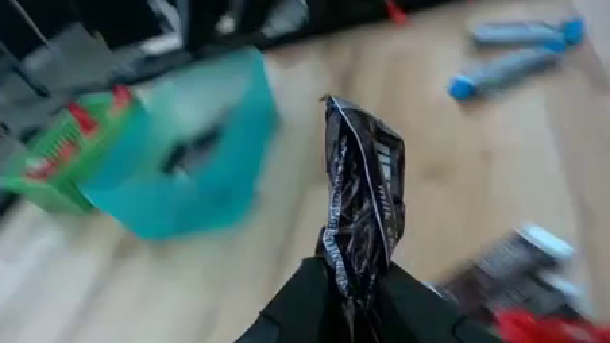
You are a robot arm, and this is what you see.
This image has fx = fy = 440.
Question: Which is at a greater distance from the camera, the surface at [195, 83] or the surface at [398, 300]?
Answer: The surface at [195, 83] is the farther one.

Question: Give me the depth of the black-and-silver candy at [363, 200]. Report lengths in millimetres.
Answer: Estimated at 103 mm.

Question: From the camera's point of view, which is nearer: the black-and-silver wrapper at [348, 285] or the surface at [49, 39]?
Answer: The black-and-silver wrapper at [348, 285] is closer.

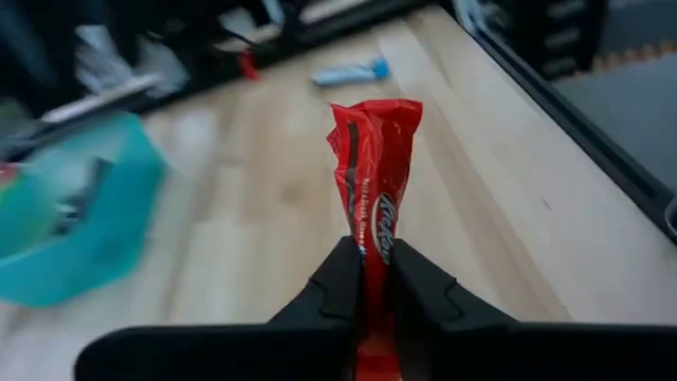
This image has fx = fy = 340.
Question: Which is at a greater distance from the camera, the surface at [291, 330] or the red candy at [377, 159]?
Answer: The red candy at [377, 159] is the farther one.

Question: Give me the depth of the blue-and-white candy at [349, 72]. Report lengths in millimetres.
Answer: Estimated at 392 mm.

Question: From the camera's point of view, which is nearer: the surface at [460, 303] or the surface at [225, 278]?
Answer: The surface at [460, 303] is closer.

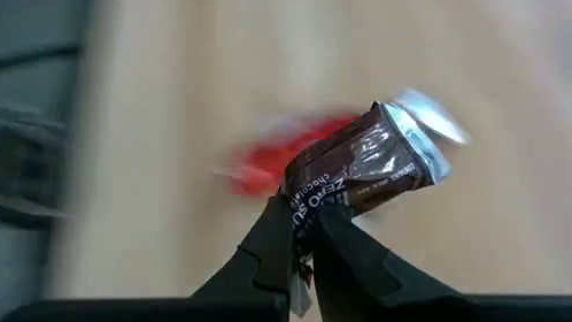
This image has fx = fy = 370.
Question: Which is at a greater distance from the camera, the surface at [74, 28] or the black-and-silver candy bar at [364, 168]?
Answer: The surface at [74, 28] is the farther one.

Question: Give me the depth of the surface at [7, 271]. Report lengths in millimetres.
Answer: Estimated at 193 mm.

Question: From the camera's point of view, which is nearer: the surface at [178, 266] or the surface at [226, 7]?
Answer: The surface at [178, 266] is closer.

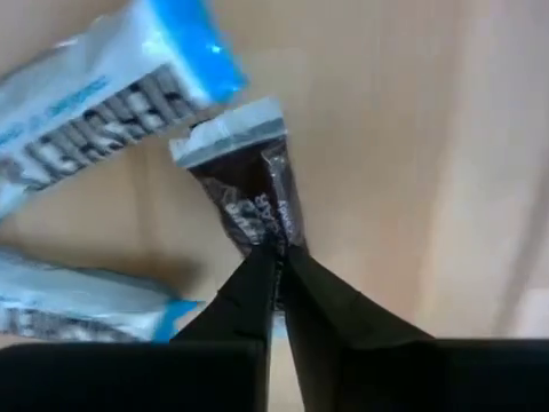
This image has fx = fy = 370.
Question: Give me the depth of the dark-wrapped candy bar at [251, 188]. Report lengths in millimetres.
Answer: Estimated at 102 mm.

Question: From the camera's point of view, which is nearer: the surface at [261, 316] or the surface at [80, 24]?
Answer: The surface at [261, 316] is closer.

